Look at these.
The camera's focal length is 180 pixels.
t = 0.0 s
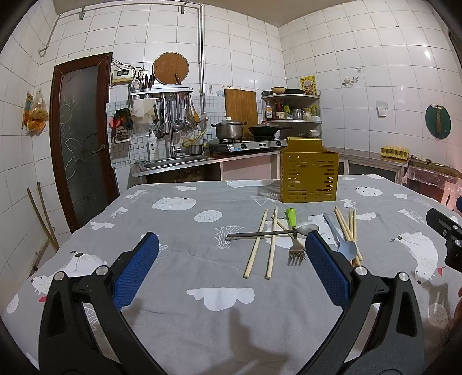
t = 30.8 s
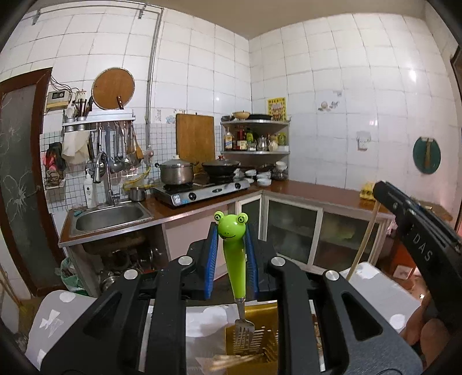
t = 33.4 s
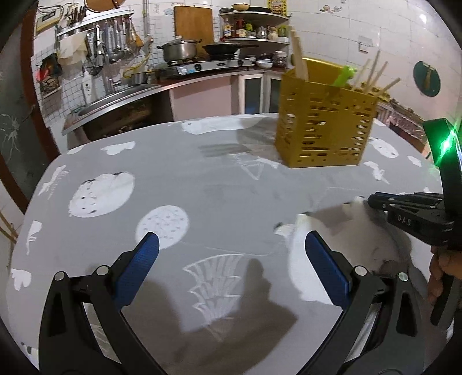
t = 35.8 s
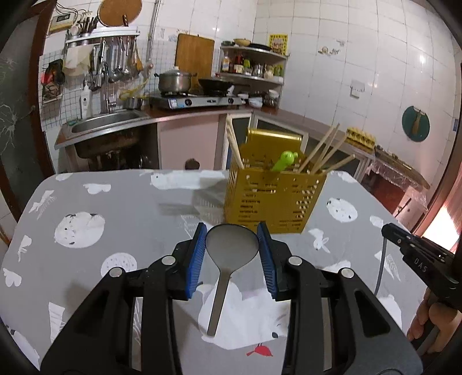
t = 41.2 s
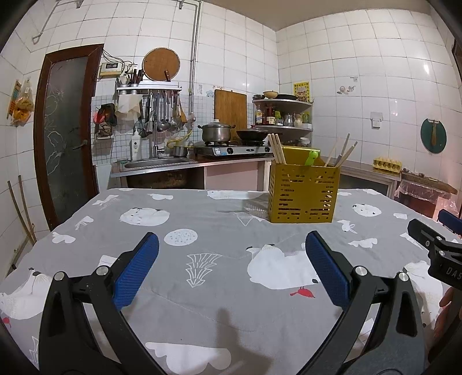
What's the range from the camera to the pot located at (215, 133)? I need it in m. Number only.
1.407
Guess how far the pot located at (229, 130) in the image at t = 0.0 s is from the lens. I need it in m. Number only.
1.480
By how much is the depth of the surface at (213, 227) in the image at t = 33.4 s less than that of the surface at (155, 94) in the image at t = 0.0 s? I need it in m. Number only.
1.168
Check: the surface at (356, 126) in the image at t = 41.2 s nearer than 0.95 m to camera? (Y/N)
N
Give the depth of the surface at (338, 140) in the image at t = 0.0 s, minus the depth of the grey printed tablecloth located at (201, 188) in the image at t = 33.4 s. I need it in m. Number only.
1.593
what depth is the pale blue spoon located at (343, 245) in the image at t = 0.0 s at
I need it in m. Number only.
0.237
